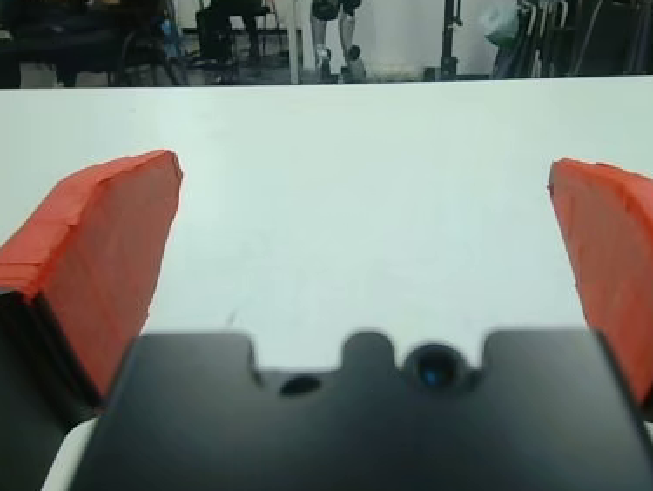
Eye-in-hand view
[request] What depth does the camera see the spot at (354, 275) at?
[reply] I'd estimate 0.273 metres.
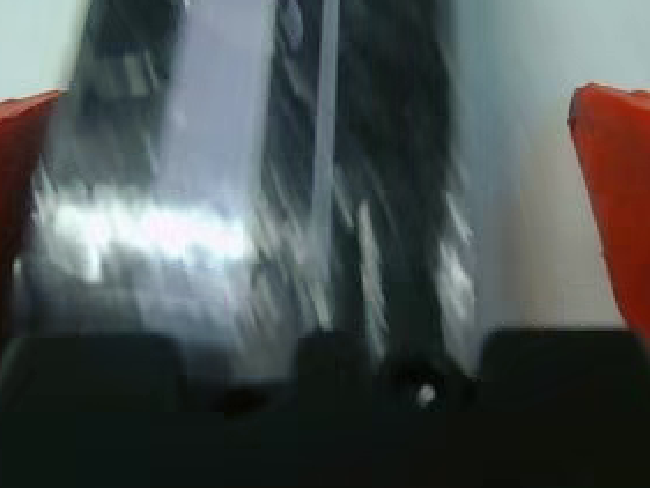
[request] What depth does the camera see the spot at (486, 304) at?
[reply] I'd estimate 0.109 metres.
